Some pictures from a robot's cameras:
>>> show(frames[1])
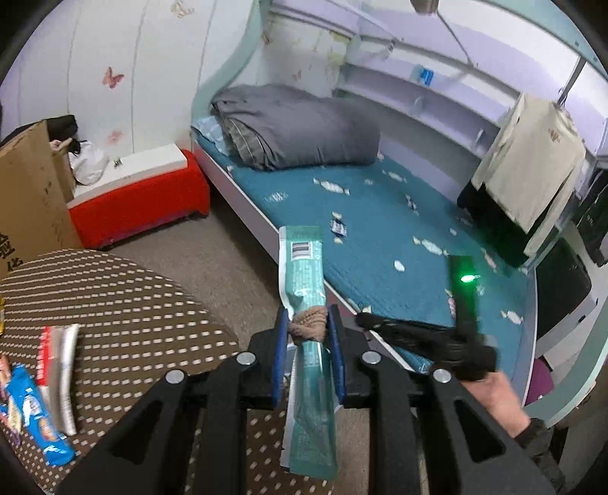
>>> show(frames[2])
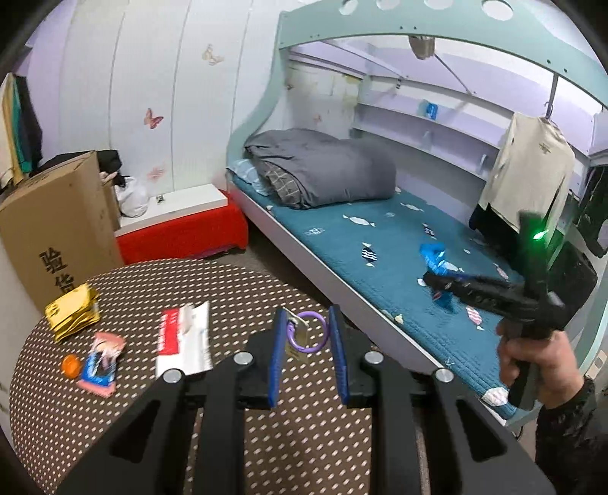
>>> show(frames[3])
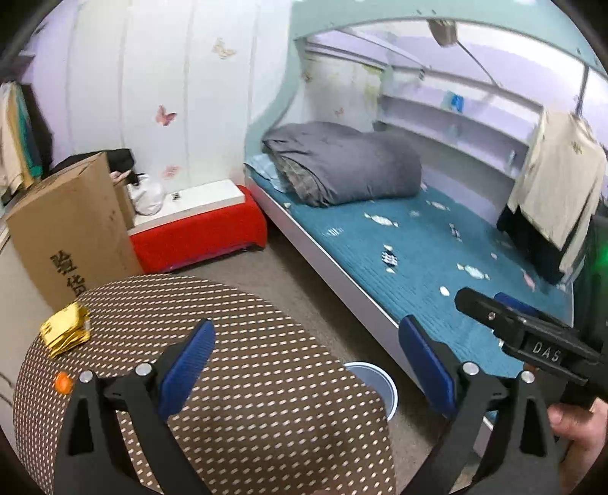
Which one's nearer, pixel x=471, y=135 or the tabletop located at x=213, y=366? the tabletop located at x=213, y=366
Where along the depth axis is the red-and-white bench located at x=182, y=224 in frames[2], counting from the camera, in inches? about 44.0 inches
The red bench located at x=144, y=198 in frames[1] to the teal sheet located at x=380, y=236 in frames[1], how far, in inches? about 43.1 inches
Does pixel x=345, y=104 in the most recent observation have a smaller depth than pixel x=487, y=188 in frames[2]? no
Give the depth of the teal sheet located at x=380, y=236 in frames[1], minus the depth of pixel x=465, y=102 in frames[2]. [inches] -9.6 inches
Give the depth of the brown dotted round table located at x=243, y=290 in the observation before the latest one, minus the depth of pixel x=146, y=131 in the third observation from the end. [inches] -25.4 inches
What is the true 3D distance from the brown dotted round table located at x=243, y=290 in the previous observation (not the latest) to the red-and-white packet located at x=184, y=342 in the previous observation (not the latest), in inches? about 4.7 inches
